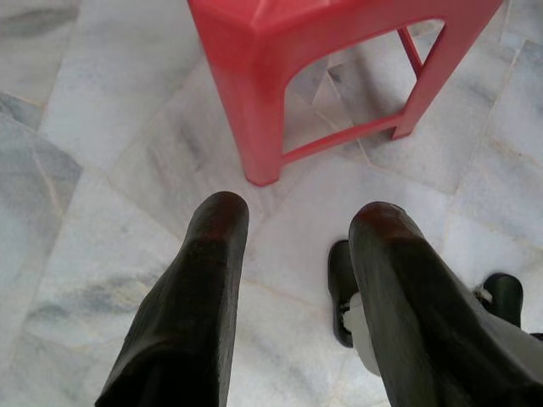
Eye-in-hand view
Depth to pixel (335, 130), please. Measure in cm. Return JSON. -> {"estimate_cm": 65.4}
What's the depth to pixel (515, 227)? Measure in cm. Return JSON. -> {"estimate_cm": 61.9}
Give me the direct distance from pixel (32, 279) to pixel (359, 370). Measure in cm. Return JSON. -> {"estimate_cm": 66.5}
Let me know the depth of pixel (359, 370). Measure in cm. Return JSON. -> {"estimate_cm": 62.0}
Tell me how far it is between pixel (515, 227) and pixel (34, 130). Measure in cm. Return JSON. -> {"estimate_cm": 96.6}
